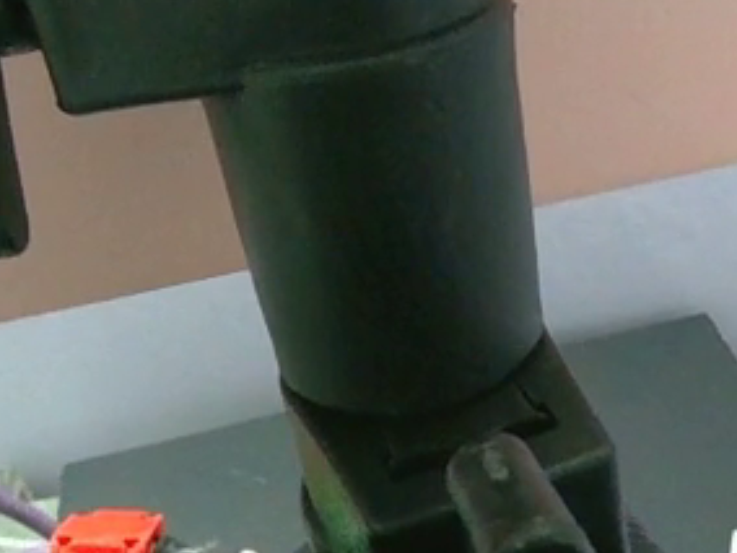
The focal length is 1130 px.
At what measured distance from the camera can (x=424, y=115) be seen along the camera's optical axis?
0.089m

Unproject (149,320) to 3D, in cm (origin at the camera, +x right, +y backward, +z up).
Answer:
(-14.0, -76.4, -3.1)

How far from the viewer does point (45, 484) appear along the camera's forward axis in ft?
2.730

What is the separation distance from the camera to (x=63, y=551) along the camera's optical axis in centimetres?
23.0

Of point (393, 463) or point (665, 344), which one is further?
point (665, 344)

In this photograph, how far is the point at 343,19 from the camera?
0.087m

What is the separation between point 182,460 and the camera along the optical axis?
74.8 cm

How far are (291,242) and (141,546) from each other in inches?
5.89

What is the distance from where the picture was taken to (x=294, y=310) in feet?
0.324

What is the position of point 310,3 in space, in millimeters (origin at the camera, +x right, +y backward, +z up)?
(-4, -87, 20)

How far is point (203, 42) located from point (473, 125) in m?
0.021

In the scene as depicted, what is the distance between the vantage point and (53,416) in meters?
0.802

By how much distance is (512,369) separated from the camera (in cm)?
10.0

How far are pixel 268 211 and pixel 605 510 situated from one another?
0.038m

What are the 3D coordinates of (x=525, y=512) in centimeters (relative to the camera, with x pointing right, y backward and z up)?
(1.2, -8.1, -1.7)

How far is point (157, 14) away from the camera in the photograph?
8.8cm

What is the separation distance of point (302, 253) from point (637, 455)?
598 mm

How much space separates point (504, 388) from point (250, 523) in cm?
60.7
